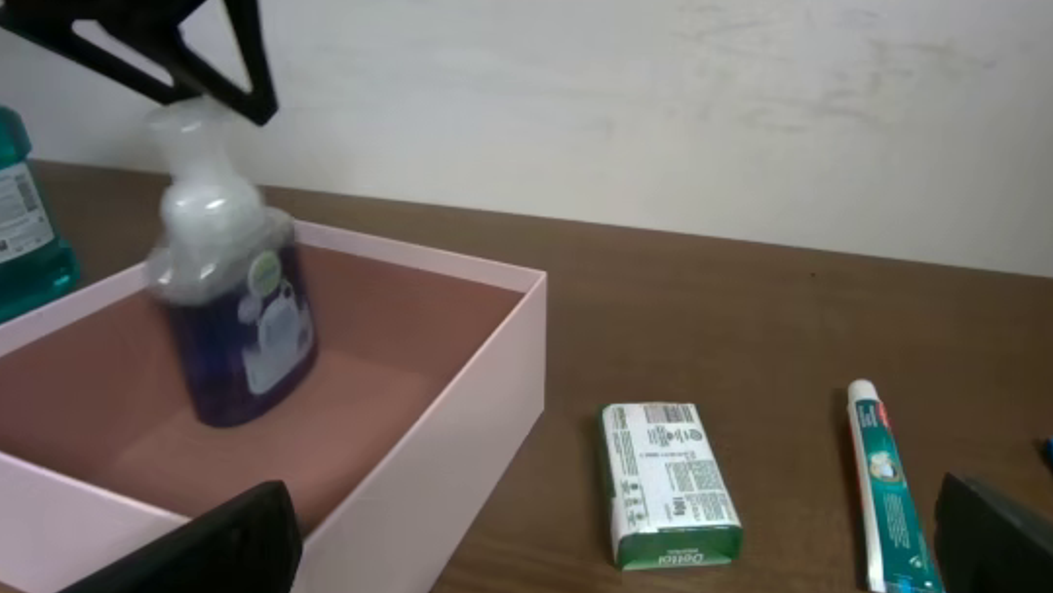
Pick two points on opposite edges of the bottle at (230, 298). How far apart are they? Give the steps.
Real size ≈ 16.1 cm
Edges: (186, 102), (257, 416)
Size in the image = sqrt((257 - 186)^2 + (416 - 102)^2) = 322 px
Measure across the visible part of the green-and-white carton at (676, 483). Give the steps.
Real size ≈ 5.4 cm
Edges: (607, 488), (722, 480)
Size in the image = sqrt((722 - 607)^2 + (488 - 480)^2) = 115 px
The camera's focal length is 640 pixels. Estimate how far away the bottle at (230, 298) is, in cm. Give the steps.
Depth = focal length * real size / size in the image = 640 * 16.1 / 322 = 32.0 cm
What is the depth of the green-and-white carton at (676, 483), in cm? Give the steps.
Depth = focal length * real size / size in the image = 640 * 5.4 / 115 = 30.1 cm
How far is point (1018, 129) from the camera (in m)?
0.54
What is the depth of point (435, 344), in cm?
37.8
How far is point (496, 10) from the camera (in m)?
0.56
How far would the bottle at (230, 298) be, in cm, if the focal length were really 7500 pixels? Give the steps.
Depth = focal length * real size / size in the image = 7500 * 16.1 / 322 = 375.0 cm
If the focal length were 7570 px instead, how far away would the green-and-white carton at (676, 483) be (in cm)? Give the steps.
Depth = focal length * real size / size in the image = 7570 * 5.4 / 115 = 355.5 cm
